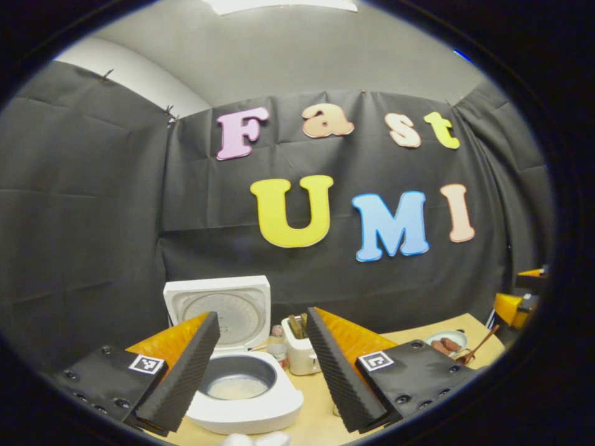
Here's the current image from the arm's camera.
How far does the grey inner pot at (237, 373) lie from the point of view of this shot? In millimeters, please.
Looks like 380 millimeters.
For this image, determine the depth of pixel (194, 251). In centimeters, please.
About 86.7 centimeters from the camera.
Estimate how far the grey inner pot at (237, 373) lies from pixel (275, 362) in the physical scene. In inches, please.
About 4.9 inches, straight-line.
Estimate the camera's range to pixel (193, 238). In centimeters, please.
I'd estimate 87.2 centimeters.
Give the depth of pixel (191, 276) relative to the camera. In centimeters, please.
It's roughly 85.6 centimeters from the lens.
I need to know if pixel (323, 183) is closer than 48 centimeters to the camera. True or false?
False.
